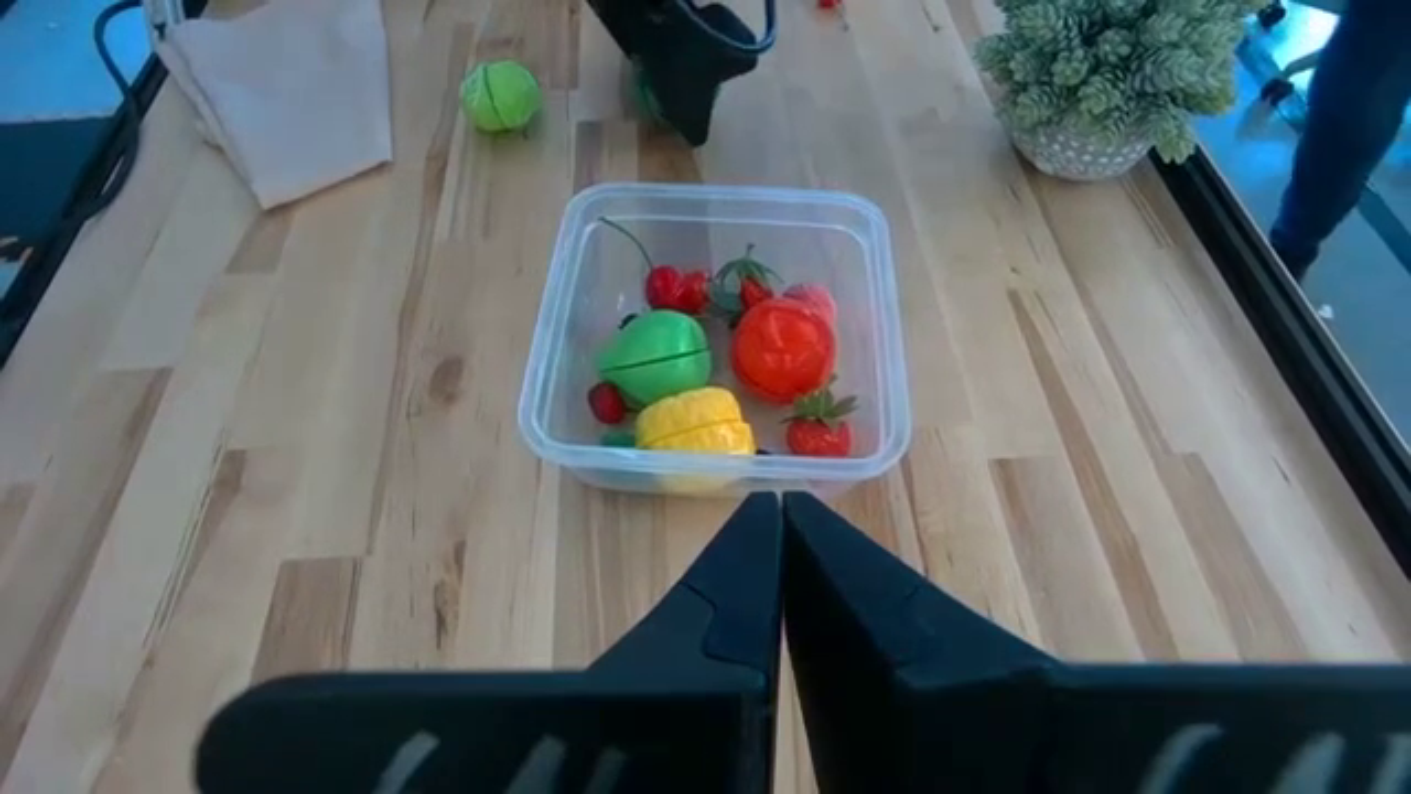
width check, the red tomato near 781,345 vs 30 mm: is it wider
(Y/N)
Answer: Y
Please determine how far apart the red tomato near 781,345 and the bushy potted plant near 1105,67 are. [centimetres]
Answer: Just about 25 cm.
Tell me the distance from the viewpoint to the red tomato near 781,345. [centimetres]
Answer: Roughly 36 cm.
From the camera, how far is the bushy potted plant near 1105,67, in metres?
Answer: That's 0.40 m.
